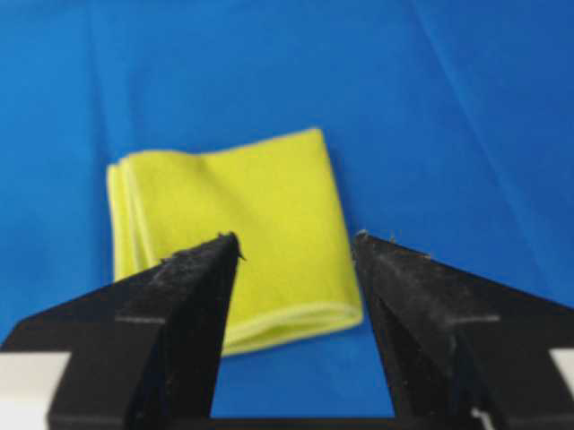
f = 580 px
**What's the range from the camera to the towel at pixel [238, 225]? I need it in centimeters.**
38.7

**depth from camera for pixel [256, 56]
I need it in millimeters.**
471

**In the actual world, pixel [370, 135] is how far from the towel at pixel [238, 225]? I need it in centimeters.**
12.8

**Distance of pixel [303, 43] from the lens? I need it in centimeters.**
47.9

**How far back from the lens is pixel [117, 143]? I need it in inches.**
17.3

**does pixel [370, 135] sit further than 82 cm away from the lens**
Nope

